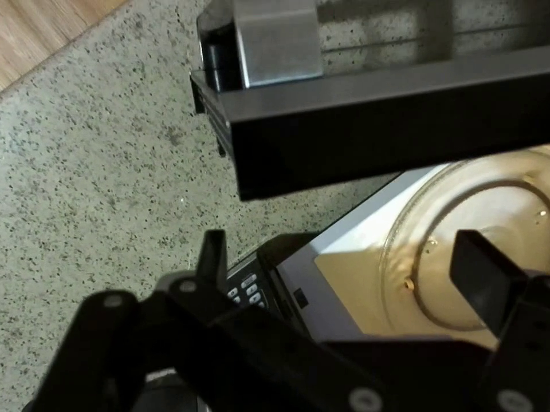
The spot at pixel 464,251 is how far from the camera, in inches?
approx. 6.1 in

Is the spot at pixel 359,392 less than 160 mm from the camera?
yes

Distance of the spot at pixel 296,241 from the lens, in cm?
approx. 47.1 cm

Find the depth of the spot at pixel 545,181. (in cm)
approx. 45.8 cm

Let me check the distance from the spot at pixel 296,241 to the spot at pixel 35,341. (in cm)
approx. 29.8 cm

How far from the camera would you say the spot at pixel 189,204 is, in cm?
approx. 43.0 cm

